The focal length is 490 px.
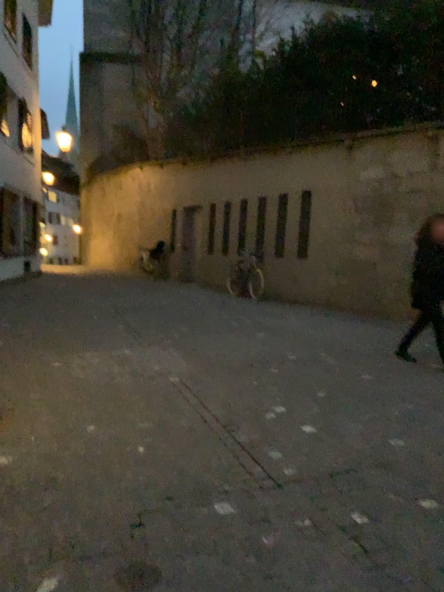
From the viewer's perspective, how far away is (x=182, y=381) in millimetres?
4672

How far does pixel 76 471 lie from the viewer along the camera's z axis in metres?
2.86

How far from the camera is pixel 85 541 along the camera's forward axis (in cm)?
220

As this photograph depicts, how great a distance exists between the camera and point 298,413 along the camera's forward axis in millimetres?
3912

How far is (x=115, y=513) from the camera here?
8.02ft

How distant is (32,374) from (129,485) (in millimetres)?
2383

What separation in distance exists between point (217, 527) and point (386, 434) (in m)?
1.68

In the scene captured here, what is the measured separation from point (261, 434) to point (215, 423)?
0.38 m

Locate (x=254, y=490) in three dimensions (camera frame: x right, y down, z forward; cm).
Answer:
(19, 112, 275)

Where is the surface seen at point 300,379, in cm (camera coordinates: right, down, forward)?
(77, 87, 477)

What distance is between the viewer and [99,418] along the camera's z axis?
3.69 metres

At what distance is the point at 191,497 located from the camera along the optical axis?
2639 mm

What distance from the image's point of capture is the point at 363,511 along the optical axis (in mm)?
2568

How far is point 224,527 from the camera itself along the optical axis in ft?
7.79

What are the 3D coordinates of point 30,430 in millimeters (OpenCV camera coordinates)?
(-1327, 977, 3428)

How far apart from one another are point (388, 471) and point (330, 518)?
0.67 m
